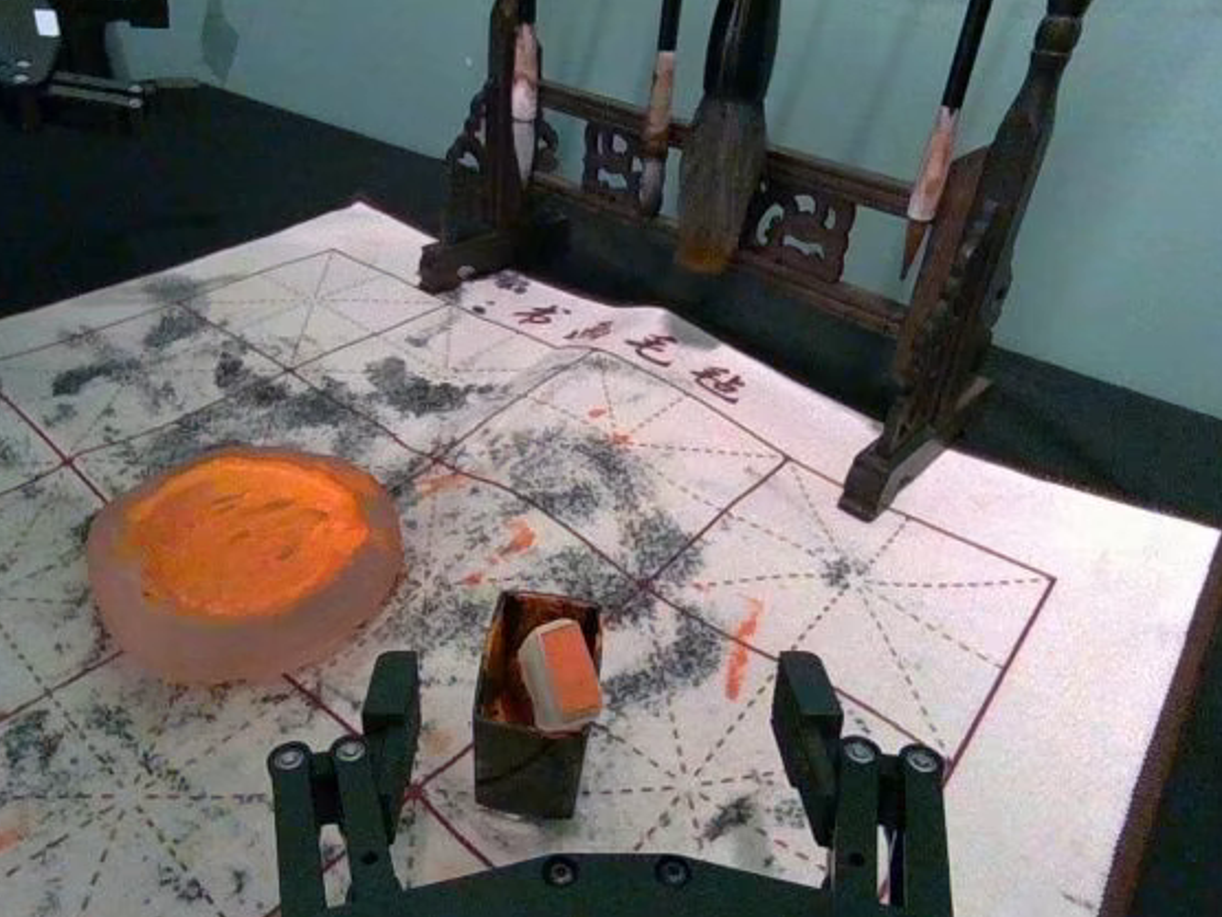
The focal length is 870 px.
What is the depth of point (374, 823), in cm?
12.6
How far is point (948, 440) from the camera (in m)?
0.350
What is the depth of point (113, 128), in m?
0.362
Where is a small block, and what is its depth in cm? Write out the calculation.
Location: (565, 671)
Edges: (543, 625), (575, 730)
Span in the image = √((575 − 543)² + (730 − 625)²) = 110 px
Physical span ≈ 2.3 cm
Distance = focal length × physical span ÷ span in the image = 870 × 2.3 ÷ 110 = 18.2 cm
